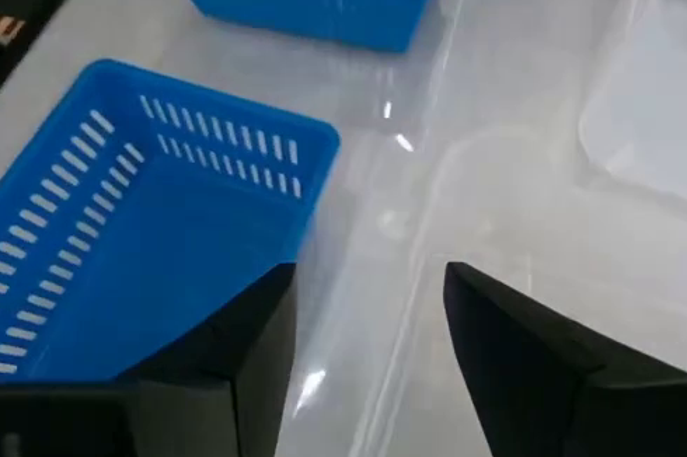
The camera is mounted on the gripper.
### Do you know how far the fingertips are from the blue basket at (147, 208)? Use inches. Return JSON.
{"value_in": 6.2}

